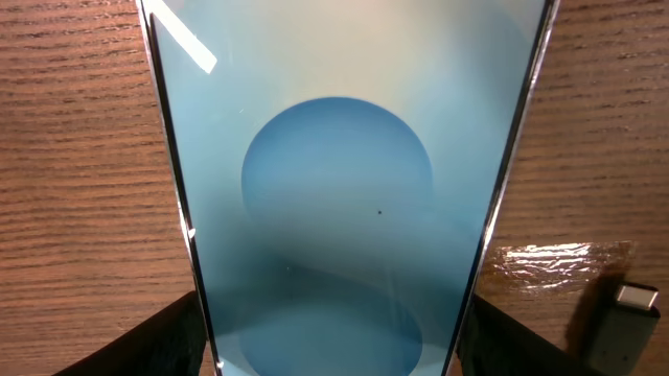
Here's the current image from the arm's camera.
gripper line to the phone, vertical (wrist cam):
Up: 58 millimetres
the phone lateral offset:
Right: 2 millimetres
